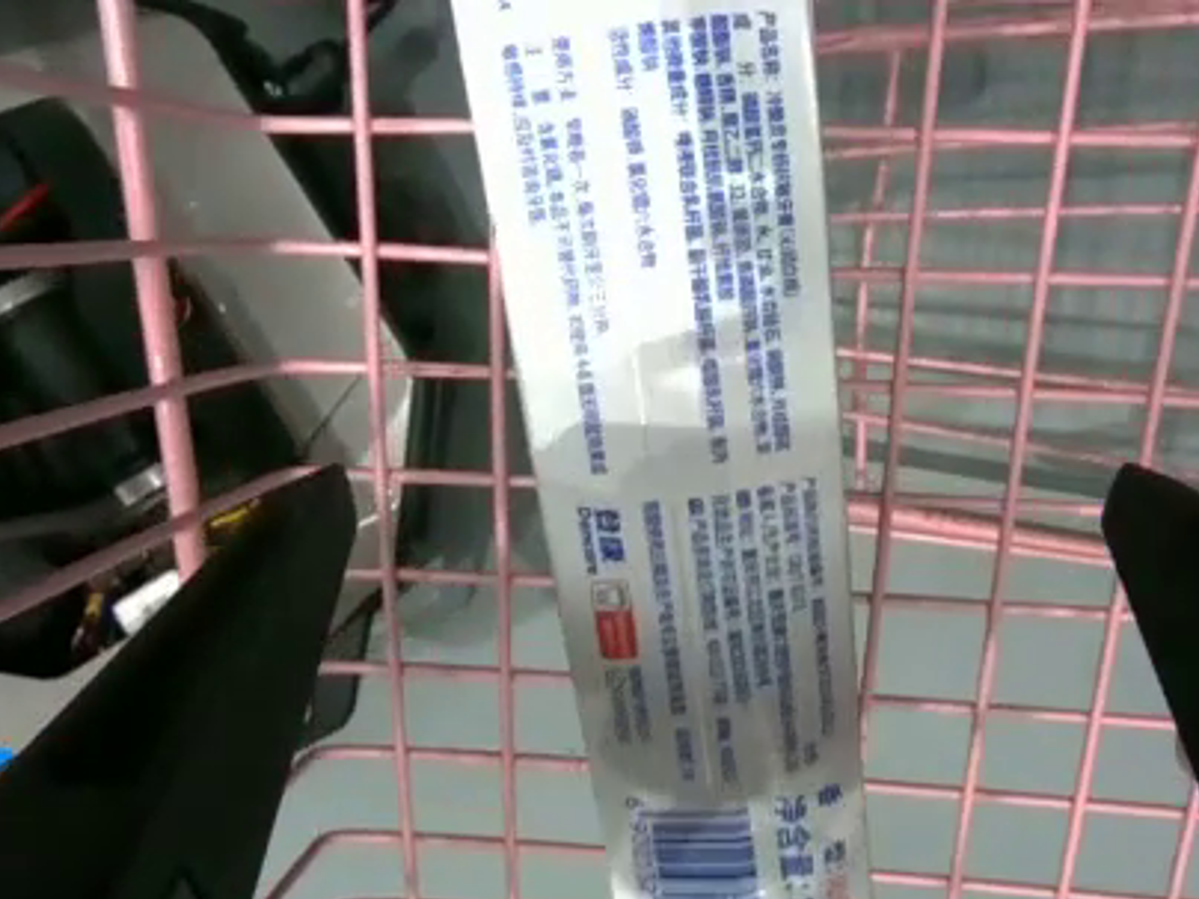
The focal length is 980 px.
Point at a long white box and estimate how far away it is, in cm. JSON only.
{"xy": [669, 446], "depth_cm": 12.4}
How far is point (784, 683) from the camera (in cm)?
13.4
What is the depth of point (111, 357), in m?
0.613
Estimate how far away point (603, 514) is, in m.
0.127
